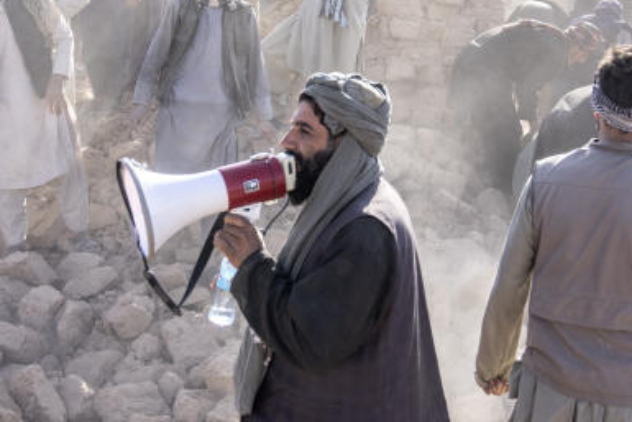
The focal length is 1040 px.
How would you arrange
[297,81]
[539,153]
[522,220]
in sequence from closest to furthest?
[522,220], [539,153], [297,81]

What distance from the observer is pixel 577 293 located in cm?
281

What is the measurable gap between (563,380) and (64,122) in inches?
156

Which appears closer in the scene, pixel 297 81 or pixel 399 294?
pixel 399 294

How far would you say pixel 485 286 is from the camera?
224 inches

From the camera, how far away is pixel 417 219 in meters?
6.67

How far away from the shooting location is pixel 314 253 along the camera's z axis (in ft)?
8.21

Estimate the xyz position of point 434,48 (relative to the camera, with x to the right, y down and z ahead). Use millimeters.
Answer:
(880, -1213, 7681)

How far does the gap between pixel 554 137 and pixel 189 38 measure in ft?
6.48

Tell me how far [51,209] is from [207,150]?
1319mm

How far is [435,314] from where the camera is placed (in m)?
5.66

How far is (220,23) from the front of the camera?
5510 mm

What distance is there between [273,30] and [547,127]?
2991 millimetres

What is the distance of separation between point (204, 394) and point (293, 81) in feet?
9.86

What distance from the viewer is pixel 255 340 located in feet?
8.90

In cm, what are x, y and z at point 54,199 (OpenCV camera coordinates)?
(-160, -8, 641)

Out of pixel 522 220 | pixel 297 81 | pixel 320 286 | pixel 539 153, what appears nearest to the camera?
pixel 320 286

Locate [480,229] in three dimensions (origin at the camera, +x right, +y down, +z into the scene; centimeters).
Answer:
(105, 11, 670)

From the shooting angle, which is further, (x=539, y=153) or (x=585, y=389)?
(x=539, y=153)

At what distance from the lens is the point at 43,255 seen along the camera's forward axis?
626cm

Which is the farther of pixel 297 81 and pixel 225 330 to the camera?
pixel 297 81

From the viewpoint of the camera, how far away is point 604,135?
2819 mm

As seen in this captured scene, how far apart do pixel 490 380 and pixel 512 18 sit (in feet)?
16.2
